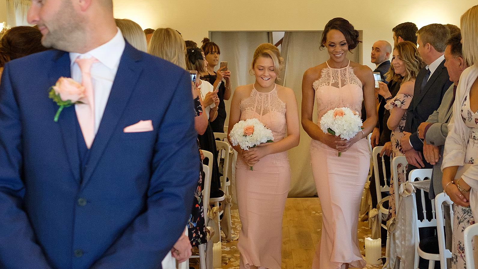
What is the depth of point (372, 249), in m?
5.500
